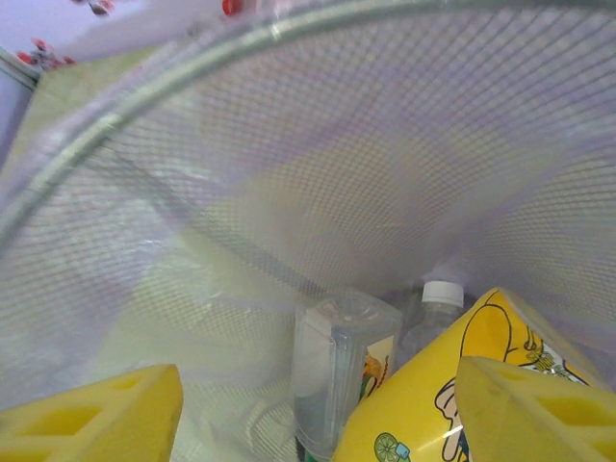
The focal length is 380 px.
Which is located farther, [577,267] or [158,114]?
[577,267]

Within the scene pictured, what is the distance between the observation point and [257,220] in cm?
17.3

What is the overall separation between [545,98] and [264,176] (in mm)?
95

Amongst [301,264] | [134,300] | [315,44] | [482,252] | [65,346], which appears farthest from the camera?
[301,264]

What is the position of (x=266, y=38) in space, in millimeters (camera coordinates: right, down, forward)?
(-12, -52, 100)

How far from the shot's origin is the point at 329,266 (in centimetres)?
24.4

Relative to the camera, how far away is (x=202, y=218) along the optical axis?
154 millimetres

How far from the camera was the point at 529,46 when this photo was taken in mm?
86

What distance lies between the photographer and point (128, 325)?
158mm

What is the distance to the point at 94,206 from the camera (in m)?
0.12

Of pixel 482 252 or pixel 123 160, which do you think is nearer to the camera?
pixel 123 160

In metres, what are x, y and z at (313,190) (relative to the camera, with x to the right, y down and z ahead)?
(0.001, -0.018, 0.165)

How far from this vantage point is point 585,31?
0.254 feet

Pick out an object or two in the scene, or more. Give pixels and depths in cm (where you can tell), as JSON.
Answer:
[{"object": "mesh wall", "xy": [337, 144]}, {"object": "yellow bottle", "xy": [434, 404], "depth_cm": 17.2}, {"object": "white-capped bottle", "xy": [440, 298], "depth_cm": 28.4}, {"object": "clear square bottle", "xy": [341, 366]}]

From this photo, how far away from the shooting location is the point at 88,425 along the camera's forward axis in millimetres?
63

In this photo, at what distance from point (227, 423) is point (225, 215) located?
0.15 meters

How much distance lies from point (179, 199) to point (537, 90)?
120 millimetres

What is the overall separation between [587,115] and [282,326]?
211mm
